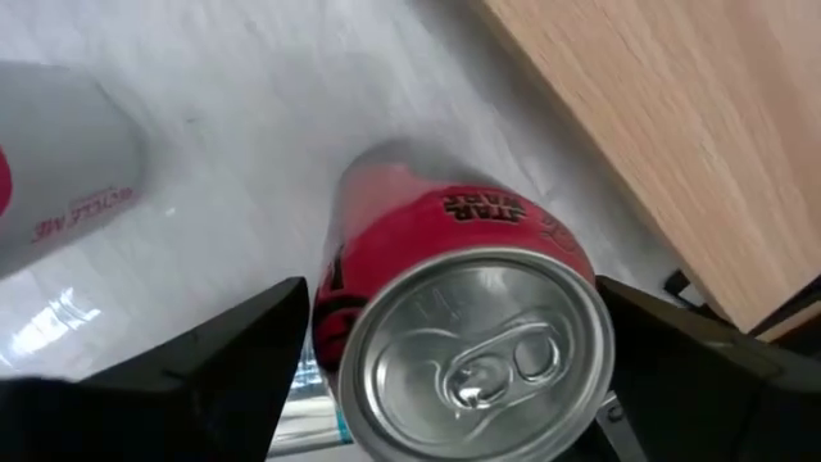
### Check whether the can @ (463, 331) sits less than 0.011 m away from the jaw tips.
No

